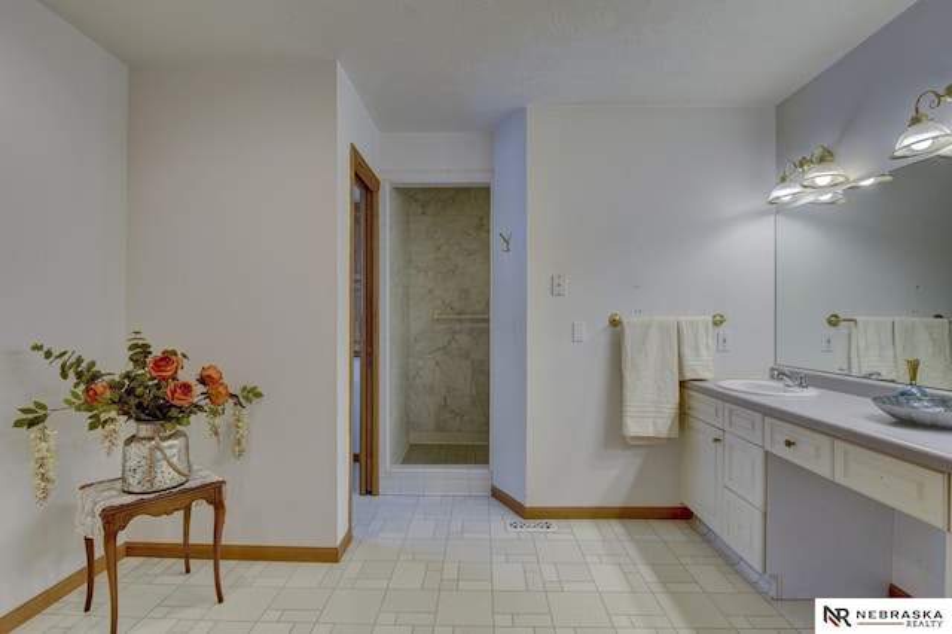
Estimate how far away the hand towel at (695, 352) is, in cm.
266.0
